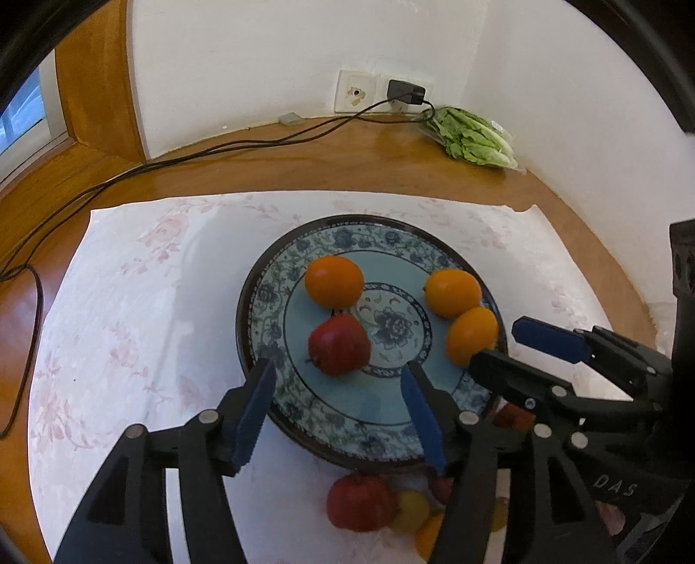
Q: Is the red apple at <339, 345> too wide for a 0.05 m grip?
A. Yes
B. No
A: B
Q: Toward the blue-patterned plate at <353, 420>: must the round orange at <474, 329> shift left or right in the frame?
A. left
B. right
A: A
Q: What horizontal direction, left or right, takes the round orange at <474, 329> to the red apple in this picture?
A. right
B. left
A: B
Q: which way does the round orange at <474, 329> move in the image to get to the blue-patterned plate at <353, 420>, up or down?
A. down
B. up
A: A
